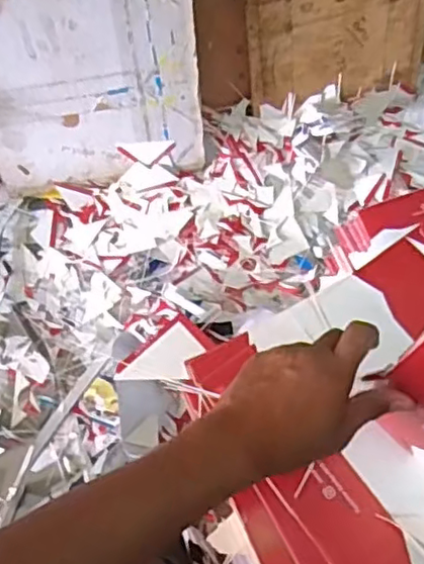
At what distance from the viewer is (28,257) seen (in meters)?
1.479

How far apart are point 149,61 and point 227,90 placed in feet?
0.796

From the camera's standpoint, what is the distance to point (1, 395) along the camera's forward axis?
4.478ft

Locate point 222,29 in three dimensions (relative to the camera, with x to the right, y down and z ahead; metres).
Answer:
(0.021, -0.536, 1.384)

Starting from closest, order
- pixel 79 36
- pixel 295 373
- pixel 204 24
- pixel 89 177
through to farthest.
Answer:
pixel 295 373 → pixel 79 36 → pixel 204 24 → pixel 89 177

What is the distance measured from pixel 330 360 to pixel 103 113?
3.530 feet

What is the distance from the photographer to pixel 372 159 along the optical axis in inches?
60.75

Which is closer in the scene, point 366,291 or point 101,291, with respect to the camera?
point 366,291

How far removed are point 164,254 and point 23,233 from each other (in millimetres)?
337

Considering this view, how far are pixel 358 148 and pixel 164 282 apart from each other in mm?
564

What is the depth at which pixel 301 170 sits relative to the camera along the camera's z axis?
1516 mm

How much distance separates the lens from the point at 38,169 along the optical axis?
1.468 meters

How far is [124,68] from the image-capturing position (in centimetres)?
131.2

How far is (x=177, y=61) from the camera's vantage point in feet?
4.326

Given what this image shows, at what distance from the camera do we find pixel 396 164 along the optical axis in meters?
1.543

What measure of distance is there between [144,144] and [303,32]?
0.419m

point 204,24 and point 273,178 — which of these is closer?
point 204,24

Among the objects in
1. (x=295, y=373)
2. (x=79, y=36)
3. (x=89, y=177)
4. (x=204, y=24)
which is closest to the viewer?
(x=295, y=373)

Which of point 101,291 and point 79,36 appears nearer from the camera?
point 79,36

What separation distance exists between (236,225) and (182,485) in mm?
1119

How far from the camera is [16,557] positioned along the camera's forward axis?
34.6cm

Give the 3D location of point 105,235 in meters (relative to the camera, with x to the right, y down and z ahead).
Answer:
(-0.249, -0.110, 1.503)

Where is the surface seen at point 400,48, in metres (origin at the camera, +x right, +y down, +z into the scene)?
(0.429, -0.535, 1.507)
